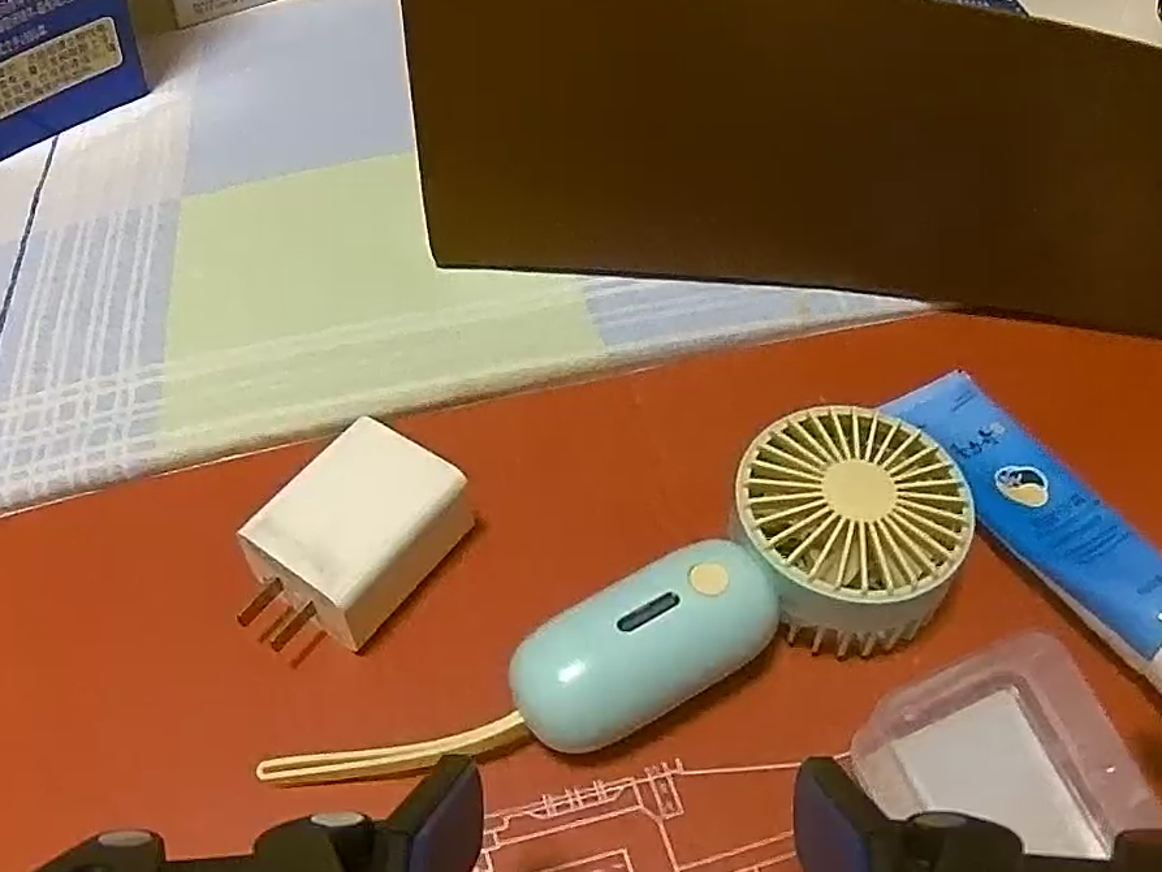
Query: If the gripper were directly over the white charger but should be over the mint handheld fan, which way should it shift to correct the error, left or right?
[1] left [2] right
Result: 2
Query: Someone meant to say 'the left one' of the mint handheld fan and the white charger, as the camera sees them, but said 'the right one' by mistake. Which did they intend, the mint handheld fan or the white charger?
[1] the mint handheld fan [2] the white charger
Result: 2
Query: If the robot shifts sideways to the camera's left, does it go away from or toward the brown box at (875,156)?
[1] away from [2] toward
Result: 1
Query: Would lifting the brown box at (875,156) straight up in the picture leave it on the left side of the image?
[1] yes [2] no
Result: 2
